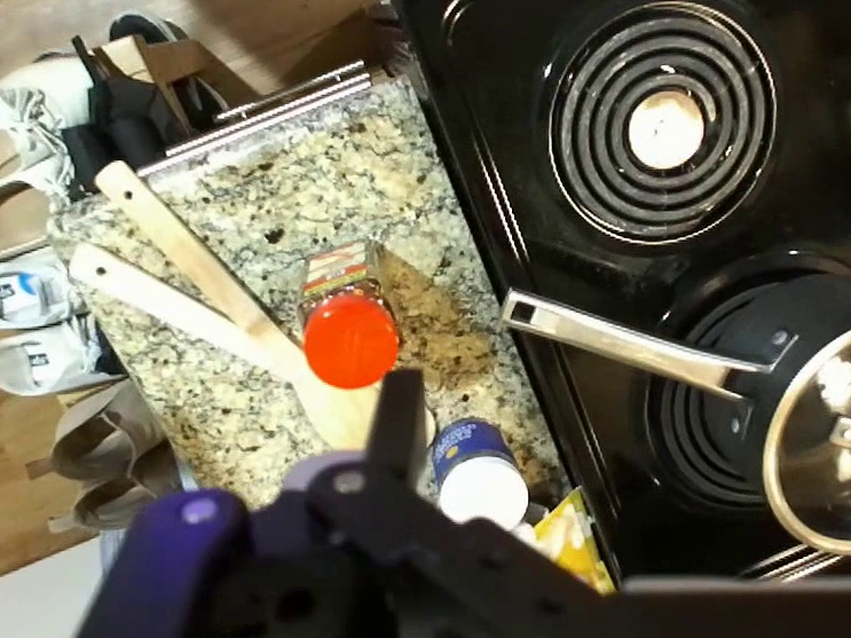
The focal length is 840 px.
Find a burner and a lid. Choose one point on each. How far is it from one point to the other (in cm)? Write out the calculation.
Burner: pixel (664, 93), depth ≈ 56.9 cm
Lid: pixel (349, 336), depth ≈ 49.7 cm
Offset across the image ≈ 25.8 cm
Depth offset = 56.9 − 49.7 = 7.2 cm
Straight-line distance = √(offset across the image² + depth offset²) = √(25.8² + 7.2²) = 26.8 cm
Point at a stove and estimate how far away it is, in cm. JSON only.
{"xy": [706, 72], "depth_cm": 57.0}
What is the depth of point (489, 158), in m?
0.568
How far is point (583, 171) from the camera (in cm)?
57.8
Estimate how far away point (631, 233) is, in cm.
60.1
